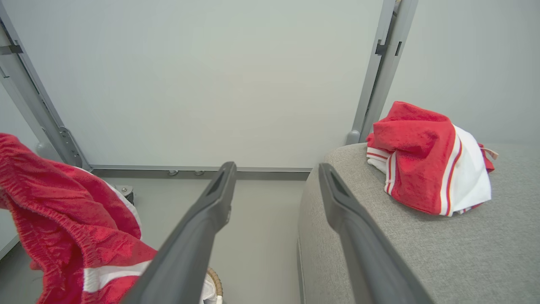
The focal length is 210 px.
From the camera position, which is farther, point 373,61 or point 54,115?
point 54,115

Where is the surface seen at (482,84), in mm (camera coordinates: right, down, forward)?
(628, -195, 578)

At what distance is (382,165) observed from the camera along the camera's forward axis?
31.3 cm

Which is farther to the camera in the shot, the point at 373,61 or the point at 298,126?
the point at 298,126

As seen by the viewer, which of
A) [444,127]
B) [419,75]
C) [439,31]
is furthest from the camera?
[419,75]

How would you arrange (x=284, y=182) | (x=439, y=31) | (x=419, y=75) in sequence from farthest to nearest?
(x=284, y=182)
(x=419, y=75)
(x=439, y=31)

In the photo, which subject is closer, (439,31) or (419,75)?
(439,31)

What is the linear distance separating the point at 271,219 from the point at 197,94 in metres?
0.444

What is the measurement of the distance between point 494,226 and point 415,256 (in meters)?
0.103

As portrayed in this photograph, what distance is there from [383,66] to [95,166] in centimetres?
103.1

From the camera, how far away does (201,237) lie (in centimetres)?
7.0

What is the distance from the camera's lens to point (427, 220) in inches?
9.33

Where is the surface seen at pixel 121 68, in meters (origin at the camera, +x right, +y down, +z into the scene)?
(-0.412, -0.231, 0.564)

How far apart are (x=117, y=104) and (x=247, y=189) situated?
49.9cm

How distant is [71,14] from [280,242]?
2.670 ft

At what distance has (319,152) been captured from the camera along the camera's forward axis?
719mm

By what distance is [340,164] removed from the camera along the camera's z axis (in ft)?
1.207

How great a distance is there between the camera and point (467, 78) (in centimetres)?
57.0

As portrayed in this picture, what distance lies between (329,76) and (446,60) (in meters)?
0.323

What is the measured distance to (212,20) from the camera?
50.4 centimetres

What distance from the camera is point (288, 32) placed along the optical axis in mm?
521

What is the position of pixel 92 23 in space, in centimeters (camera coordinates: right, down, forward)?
(-45.0, -32.4, 50.1)

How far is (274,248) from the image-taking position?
0.578 m
